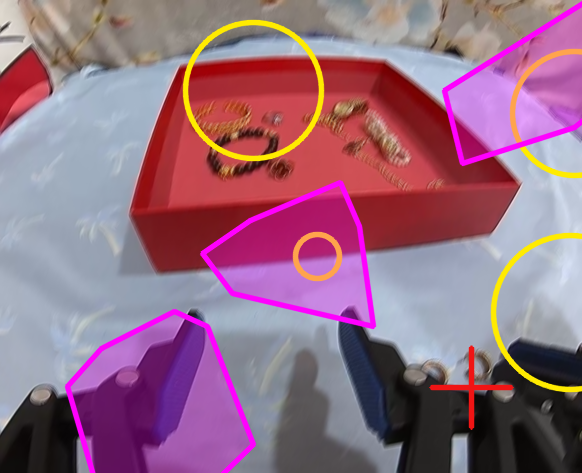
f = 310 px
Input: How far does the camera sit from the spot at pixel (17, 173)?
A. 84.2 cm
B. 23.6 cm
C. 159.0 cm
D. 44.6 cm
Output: B.
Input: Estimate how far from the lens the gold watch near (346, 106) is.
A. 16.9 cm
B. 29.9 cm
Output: B.
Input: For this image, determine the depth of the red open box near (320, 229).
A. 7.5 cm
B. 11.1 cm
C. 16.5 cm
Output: C.
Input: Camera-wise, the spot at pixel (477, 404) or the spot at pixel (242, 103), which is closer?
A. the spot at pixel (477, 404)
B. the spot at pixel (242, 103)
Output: A.
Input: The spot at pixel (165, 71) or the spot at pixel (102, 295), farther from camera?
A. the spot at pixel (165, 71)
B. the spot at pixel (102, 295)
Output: A.
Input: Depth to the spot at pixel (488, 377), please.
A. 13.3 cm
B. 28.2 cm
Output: A.
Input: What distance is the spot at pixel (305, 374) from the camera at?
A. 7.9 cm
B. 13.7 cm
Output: B.
